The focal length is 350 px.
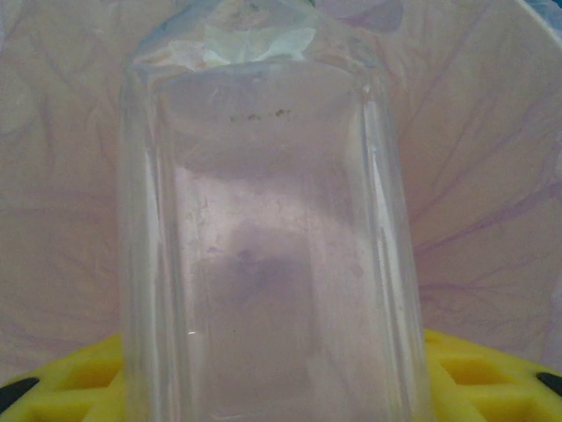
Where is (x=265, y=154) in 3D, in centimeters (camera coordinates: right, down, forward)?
(-0.4, -1.3, 8.0)

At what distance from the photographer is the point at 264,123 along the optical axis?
82 millimetres

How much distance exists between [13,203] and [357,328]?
7.22 inches

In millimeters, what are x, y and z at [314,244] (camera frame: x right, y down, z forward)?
(7, 7, 74)

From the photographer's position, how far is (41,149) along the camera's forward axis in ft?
0.61

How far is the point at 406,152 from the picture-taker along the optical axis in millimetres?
225

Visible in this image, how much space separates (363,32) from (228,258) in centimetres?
18.0

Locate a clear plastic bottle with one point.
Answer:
(263, 220)

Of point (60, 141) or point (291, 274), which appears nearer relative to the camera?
point (291, 274)

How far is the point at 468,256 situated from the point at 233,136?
0.16 metres

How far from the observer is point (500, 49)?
0.501ft

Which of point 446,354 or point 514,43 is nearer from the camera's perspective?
point 446,354

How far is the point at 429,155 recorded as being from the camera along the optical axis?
208 millimetres

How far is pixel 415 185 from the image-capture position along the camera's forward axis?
8.87 inches

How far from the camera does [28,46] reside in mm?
159

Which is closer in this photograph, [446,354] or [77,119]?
[446,354]

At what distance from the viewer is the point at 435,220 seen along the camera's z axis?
0.21 metres
